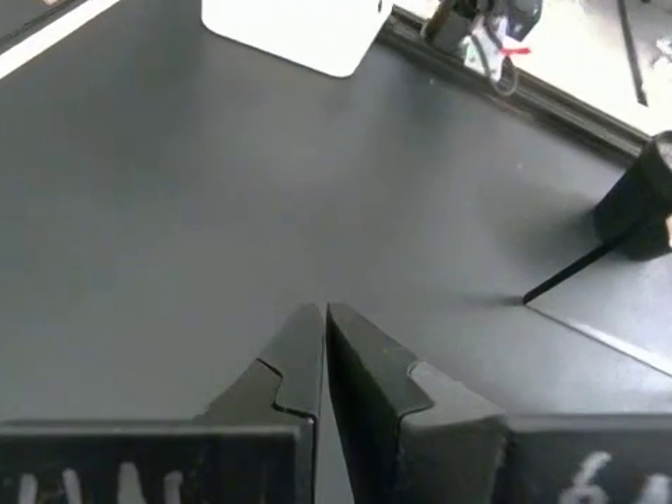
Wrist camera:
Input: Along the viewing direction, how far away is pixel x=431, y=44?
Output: 605 millimetres
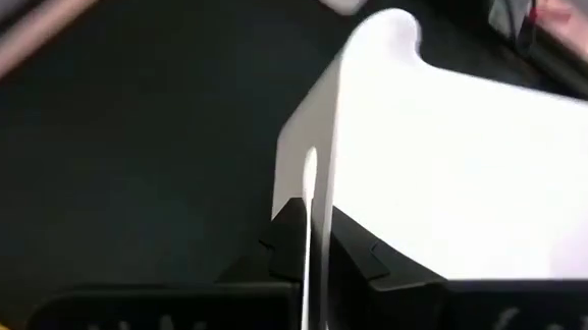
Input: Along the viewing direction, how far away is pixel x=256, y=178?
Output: 316 millimetres
